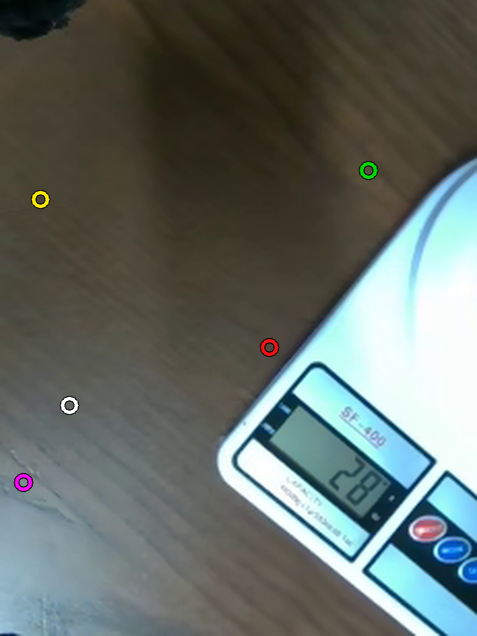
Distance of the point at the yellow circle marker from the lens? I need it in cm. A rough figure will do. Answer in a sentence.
The point at the yellow circle marker is at a depth of 28 centimetres.

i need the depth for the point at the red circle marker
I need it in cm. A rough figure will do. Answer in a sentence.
Judging by eye, the point at the red circle marker is 29 centimetres from the camera.

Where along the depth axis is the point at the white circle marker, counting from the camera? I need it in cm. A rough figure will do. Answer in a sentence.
The point at the white circle marker is at a depth of 28 centimetres.

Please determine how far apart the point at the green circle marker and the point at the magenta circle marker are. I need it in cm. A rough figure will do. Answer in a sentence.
The distance of the point at the green circle marker from the point at the magenta circle marker is about 20 centimetres.

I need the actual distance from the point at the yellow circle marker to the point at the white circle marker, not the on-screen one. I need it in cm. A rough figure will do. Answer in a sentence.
Between the point at the yellow circle marker and the point at the white circle marker, the distance is 9 centimetres.

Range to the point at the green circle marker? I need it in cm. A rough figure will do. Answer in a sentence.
The camera is separated from the point at the green circle marker by 30 centimetres.

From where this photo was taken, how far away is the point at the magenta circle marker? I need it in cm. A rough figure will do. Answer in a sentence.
From where the picture was taken, the point at the magenta circle marker is about 27 centimetres away.

